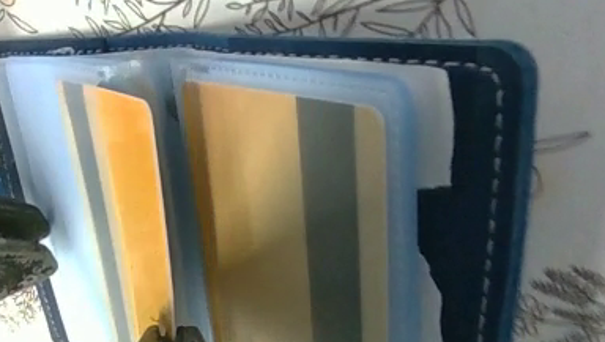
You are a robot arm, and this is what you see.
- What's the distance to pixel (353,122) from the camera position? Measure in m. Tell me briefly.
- Pixel (353,122) appears at a camera distance of 0.118 m.
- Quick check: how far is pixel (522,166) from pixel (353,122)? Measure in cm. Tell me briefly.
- The distance separating pixel (522,166) and pixel (353,122) is roughly 2.8 cm.
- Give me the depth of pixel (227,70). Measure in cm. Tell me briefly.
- Pixel (227,70) has a depth from the camera of 12.6 cm.
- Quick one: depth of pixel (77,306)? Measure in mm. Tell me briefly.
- Pixel (77,306) sits 196 mm from the camera.
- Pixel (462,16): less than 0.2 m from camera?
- Yes.
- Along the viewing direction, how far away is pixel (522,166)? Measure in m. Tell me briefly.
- The z-distance from the camera to pixel (522,166) is 0.119 m.
